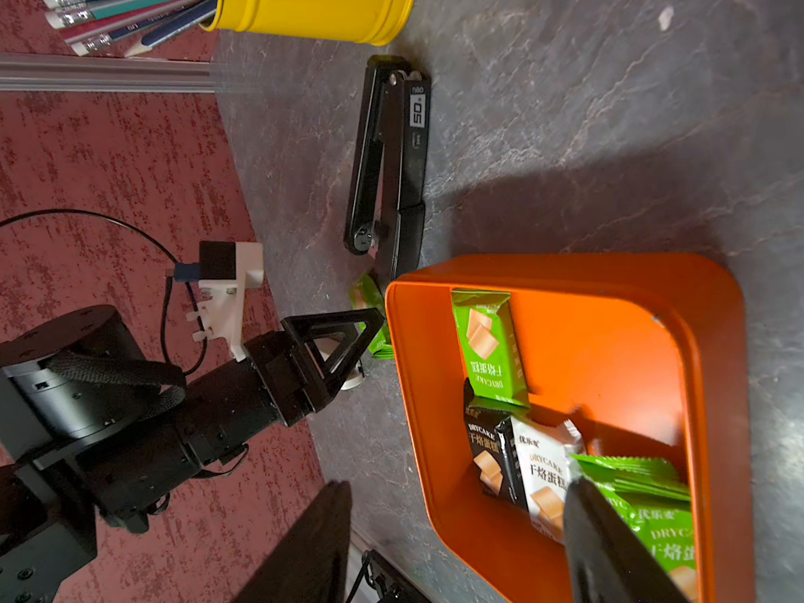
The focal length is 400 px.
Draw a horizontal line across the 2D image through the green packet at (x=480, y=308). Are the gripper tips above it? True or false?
False
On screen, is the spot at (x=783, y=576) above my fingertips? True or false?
False
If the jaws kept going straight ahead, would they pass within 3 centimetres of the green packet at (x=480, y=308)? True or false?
False
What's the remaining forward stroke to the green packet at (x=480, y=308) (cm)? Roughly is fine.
16
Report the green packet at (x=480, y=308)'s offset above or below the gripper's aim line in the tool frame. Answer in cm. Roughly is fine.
down 4
